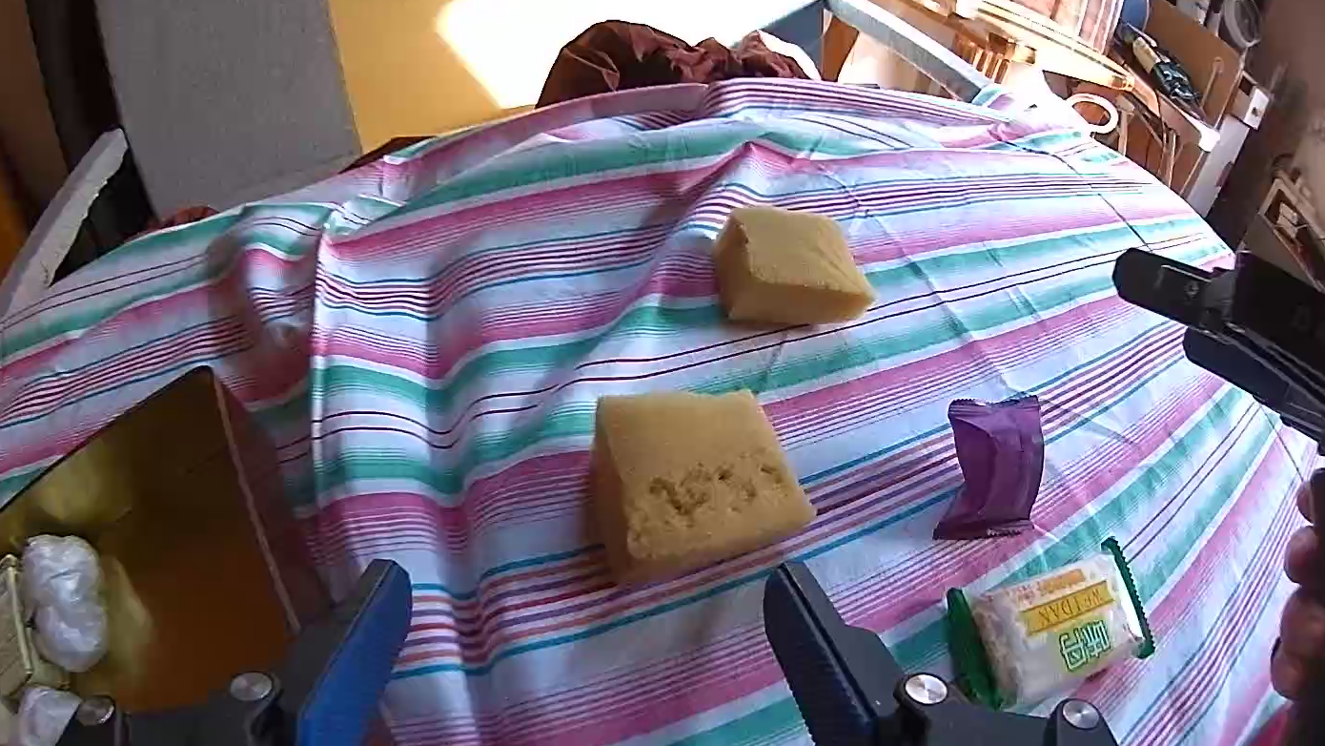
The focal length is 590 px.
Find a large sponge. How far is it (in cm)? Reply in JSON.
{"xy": [697, 485], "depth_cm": 19.1}
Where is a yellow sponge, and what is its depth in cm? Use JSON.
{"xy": [782, 265], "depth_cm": 25.4}
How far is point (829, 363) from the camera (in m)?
0.264
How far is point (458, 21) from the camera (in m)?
0.666
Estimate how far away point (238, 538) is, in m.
0.221
